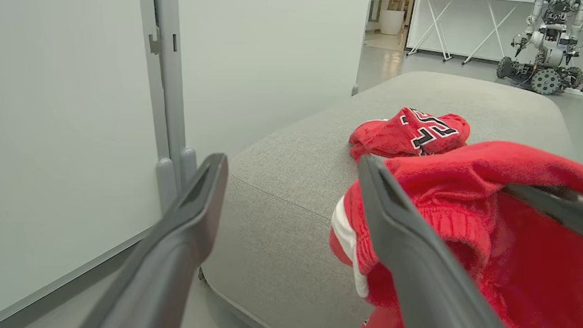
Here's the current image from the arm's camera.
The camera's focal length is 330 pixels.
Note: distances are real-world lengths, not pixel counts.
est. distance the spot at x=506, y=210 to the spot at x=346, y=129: 18 in
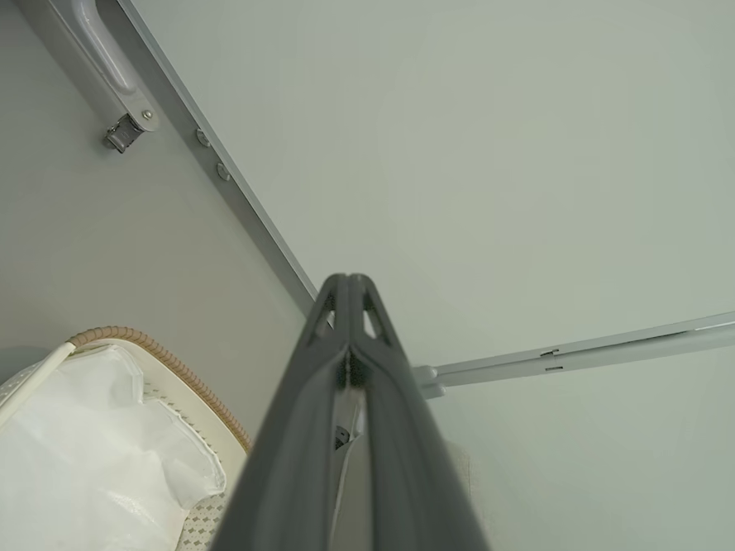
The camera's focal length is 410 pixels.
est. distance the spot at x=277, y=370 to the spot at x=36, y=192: 19 in
